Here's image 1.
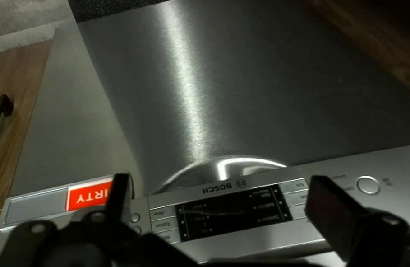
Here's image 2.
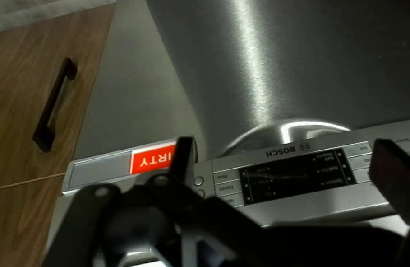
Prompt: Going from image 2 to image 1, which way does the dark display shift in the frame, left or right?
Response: left

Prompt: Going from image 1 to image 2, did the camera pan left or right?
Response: left

